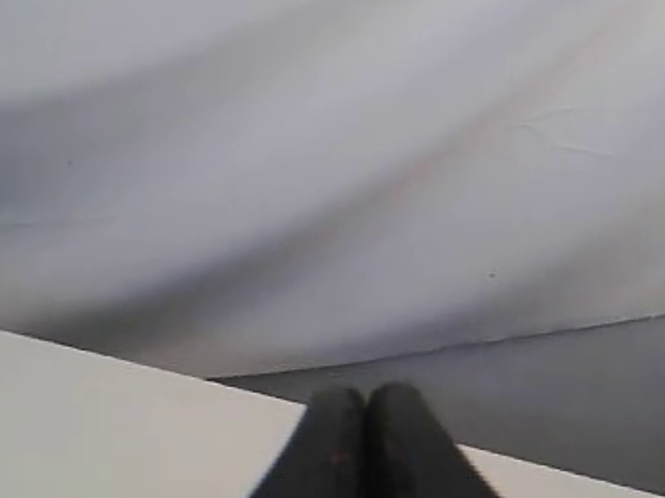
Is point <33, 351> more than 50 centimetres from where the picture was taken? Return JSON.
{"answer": true}
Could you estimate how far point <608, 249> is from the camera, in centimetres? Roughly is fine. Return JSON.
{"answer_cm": 93}
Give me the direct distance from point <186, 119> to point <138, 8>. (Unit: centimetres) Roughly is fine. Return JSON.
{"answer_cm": 11}
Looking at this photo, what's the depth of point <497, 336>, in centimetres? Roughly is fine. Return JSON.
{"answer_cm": 96}
